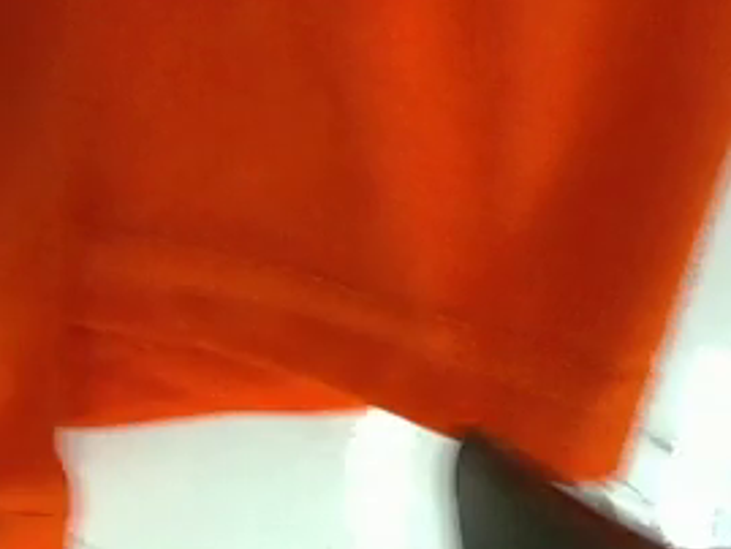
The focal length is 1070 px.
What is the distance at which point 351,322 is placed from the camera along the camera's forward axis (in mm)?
161

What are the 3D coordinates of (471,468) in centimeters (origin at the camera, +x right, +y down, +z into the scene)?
(1.3, 2.4, 13.4)

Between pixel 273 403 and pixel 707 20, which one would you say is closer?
pixel 707 20

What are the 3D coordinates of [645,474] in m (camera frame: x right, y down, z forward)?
(0.052, 0.038, 0.209)

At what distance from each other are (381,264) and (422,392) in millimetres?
21

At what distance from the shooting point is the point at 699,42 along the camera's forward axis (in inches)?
5.99

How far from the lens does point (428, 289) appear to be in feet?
0.526

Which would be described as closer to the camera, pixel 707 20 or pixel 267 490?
pixel 707 20

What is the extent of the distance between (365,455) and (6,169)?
3.48 inches

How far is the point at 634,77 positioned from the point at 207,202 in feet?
0.200

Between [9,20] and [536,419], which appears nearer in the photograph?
[9,20]

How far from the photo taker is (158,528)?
0.192 metres

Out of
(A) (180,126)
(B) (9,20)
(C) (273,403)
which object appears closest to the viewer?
(B) (9,20)

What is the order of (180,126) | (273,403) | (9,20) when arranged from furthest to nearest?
(273,403)
(180,126)
(9,20)

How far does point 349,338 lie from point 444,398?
0.055ft

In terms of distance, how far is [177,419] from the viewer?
0.564ft

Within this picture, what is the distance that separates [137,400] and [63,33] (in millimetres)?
62

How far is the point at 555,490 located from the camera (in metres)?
0.125

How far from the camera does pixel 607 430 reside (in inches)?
6.38

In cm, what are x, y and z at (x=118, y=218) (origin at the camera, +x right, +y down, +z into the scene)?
(-3.6, -0.8, 15.2)

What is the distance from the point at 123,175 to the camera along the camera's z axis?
14.9 cm

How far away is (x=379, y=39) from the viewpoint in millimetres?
147
